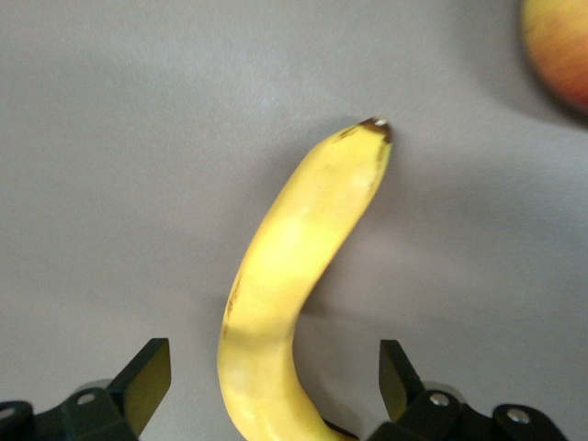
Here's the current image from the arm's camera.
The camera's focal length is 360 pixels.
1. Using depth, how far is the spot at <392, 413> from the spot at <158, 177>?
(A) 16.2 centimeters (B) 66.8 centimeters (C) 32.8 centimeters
(A) 16.2 centimeters
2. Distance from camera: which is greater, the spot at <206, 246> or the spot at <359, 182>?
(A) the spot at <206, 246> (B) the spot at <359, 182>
(A) the spot at <206, 246>
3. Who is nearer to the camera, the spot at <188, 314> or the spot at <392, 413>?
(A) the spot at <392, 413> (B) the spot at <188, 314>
(A) the spot at <392, 413>
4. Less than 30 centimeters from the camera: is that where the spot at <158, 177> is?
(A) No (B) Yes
(B) Yes
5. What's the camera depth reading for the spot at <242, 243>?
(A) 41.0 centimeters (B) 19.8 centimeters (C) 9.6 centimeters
(B) 19.8 centimeters
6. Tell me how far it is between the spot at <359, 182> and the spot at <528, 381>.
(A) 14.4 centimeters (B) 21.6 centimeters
(A) 14.4 centimeters
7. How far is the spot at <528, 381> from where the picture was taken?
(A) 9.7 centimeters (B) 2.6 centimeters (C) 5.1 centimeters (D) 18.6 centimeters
(D) 18.6 centimeters
